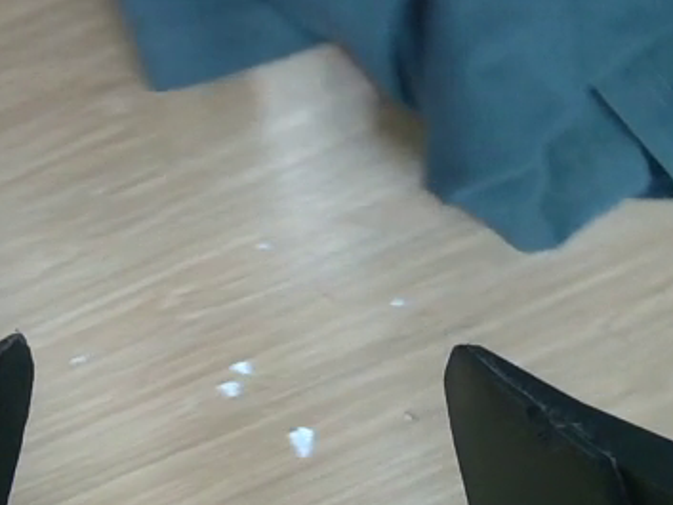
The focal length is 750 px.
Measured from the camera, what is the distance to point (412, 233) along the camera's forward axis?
0.287 m

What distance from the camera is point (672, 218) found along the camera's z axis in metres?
0.314

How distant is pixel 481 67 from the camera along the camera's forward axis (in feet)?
0.789

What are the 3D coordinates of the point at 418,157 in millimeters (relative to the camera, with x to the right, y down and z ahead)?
(29, -34, 276)

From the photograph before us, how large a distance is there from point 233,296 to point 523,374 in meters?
0.168

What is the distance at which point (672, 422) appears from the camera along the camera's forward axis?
0.358 metres

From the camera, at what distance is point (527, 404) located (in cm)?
11.1

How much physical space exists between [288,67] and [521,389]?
0.165m

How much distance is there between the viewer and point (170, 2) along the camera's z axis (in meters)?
0.221

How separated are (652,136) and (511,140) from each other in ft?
0.195

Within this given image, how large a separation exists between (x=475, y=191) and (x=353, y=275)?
0.057m

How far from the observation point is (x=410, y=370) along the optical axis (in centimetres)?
31.1

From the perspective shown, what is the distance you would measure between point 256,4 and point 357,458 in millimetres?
191

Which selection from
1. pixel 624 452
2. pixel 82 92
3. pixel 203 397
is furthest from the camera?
pixel 203 397

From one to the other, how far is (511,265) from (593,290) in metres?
0.041

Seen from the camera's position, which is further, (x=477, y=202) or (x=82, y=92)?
(x=477, y=202)

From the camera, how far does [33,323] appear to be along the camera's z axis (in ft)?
0.859

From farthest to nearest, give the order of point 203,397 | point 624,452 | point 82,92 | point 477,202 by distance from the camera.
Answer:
1. point 203,397
2. point 477,202
3. point 82,92
4. point 624,452

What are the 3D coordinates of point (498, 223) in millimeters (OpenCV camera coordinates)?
(57, -10, 274)

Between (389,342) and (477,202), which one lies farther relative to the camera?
(389,342)

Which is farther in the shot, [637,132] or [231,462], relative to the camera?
[231,462]

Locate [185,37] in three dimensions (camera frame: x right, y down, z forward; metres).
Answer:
(-0.047, -0.067, 0.228)

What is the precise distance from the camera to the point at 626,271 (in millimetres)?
319
